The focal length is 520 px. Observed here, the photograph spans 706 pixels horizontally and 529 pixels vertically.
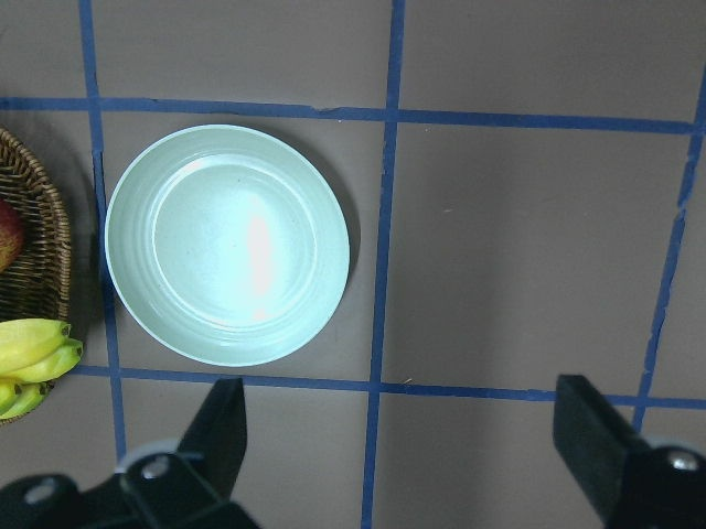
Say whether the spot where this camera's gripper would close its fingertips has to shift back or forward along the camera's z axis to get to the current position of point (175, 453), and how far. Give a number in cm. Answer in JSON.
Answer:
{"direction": "back", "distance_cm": 5.1}

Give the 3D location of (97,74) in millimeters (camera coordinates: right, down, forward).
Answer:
(-208, -148, 405)

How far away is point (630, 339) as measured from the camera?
44.3 centimetres

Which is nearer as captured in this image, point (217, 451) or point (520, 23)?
point (217, 451)

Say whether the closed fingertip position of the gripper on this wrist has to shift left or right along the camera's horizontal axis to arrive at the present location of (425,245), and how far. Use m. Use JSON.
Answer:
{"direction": "right", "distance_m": 0.041}

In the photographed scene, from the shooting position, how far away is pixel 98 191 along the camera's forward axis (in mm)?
427

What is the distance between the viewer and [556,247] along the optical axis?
1.393 feet

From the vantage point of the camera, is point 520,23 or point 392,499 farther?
point 392,499

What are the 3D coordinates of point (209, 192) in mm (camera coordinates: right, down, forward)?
(-124, -57, 416)

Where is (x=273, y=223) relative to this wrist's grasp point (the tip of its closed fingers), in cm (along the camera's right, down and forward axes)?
(-8.4, -7.1, 26.2)

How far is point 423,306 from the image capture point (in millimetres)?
442

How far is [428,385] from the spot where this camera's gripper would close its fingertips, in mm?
314

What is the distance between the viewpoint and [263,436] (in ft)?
1.577

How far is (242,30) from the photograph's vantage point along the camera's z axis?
15.45 inches

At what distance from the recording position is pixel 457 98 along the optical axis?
0.399 metres

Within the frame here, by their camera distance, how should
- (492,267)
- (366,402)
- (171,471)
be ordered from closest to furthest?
(171,471) → (492,267) → (366,402)

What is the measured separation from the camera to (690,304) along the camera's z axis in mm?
434

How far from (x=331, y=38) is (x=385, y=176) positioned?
11.3cm

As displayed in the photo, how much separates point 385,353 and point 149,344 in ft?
0.691

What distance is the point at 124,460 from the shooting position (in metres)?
0.492

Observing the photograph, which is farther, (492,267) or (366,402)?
(366,402)

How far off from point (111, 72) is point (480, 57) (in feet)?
0.939

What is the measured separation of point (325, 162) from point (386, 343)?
0.164m

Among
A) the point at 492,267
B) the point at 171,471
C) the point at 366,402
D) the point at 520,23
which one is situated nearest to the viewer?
the point at 171,471

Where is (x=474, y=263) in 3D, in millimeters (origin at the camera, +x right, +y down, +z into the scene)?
(94, 1, 431)

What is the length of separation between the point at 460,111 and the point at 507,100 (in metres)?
0.037

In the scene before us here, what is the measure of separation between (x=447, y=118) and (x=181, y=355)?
30.6 cm
